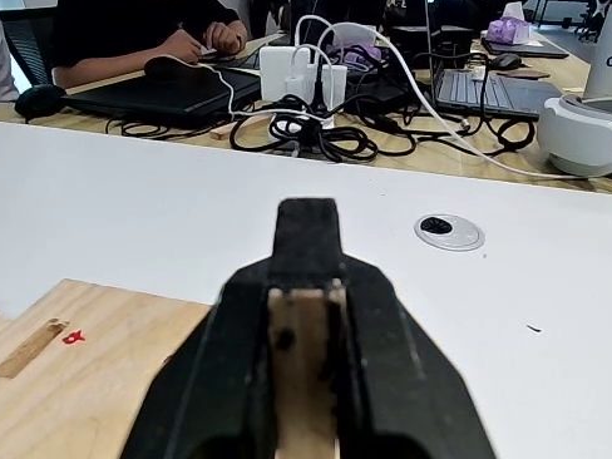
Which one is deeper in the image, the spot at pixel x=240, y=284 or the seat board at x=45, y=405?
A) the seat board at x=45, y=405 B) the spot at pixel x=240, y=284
A
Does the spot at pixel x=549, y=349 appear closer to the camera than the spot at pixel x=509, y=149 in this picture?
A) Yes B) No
A
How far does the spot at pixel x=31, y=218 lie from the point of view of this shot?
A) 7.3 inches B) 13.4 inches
B
